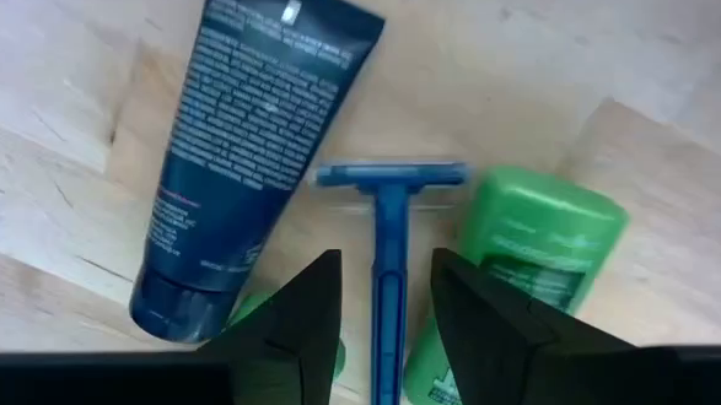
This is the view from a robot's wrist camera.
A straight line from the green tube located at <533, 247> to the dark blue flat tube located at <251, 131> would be 75 millimeters long.
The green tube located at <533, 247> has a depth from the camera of 95 millimeters.
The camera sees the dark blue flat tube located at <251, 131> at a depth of 103 millimeters.
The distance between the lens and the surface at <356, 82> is 111 millimeters.
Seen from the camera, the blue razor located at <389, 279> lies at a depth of 110 millimeters.
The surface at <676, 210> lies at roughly 119 millimeters from the camera.
